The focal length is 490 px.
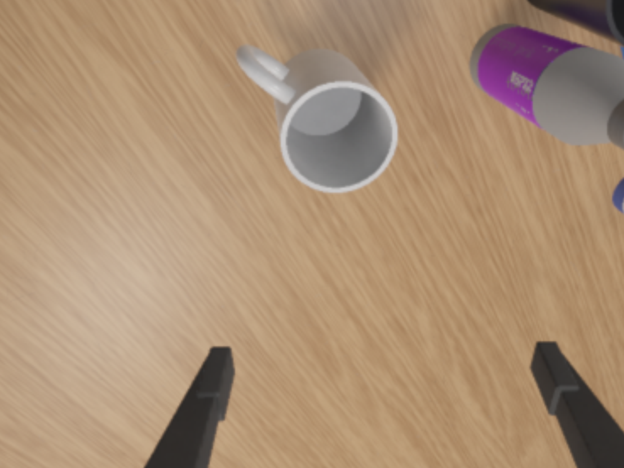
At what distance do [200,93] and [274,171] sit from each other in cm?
8.1

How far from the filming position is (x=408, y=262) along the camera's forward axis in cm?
44.5

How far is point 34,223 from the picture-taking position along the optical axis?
0.383 m

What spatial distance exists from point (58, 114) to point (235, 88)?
0.120 meters

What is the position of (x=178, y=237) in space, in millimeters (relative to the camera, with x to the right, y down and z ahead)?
(-105, 1, 404)

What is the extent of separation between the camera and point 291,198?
397 millimetres

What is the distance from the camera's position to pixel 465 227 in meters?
0.432

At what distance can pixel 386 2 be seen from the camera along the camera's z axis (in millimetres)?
322

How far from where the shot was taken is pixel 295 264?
1.414ft

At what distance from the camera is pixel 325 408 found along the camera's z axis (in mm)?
530

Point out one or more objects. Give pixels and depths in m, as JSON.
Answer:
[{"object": "bottle", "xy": [572, 90], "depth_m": 0.246}, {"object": "mug", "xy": [330, 120], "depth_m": 0.361}]

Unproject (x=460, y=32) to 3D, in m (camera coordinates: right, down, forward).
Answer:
(0.110, -0.149, 0.339)

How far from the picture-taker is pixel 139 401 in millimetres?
491
